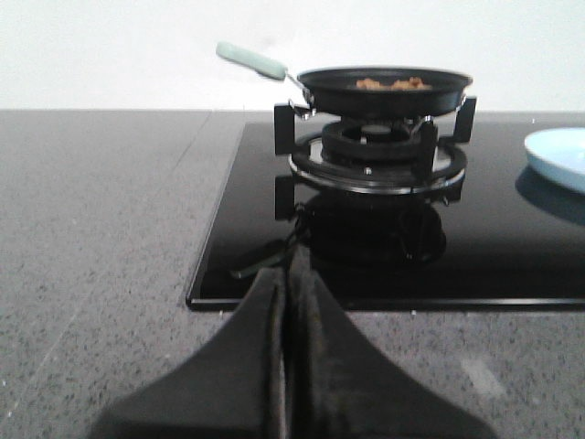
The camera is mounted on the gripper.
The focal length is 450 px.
**Which is closer to the camera if you compare the spot at (62, 315) and the spot at (305, 372)? Tell me briefly.**
Closer: the spot at (305, 372)

**Compare the spot at (7, 331) with the spot at (522, 102): which one is closer to the camera? Tell me briefly.**
The spot at (7, 331) is nearer.

**500 mm: is the spot at (134, 267) farther than that from the camera?**
Nope.

**Okay, the spot at (403, 151) versus the spot at (363, 361): which one's closer to the camera? Tell me briefly.**
I'd say the spot at (363, 361).

